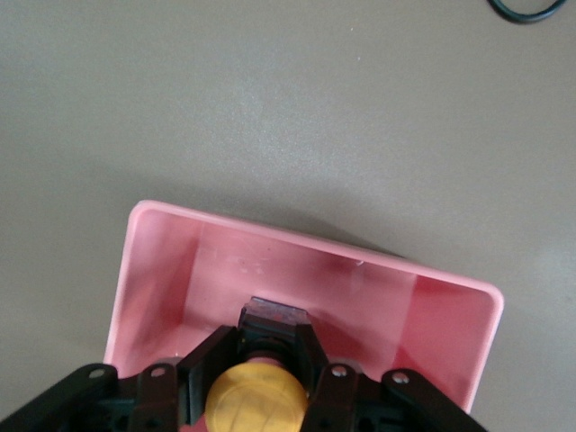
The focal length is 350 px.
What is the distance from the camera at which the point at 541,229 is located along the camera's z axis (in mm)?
193

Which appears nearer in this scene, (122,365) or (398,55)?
(122,365)

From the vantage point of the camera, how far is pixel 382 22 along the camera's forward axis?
189 mm

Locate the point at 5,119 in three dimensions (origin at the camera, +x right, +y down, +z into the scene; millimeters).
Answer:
(-167, -58, 203)

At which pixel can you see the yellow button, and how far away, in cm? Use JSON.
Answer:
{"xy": [254, 396], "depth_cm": 12.3}

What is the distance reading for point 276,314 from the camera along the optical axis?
0.591 feet

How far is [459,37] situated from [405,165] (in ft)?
0.244

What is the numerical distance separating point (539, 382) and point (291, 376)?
167 millimetres

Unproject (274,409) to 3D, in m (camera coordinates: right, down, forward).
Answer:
(-0.006, 0.068, 0.121)

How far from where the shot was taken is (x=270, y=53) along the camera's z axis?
19.3 cm

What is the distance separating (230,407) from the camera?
122 mm

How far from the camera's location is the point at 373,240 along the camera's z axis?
19.8 cm

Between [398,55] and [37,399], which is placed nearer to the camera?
[37,399]

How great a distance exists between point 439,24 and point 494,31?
0.097 ft

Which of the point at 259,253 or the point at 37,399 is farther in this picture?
the point at 259,253

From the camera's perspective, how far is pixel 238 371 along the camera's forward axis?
127 millimetres

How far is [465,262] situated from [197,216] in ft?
0.497

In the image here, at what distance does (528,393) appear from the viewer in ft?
0.661
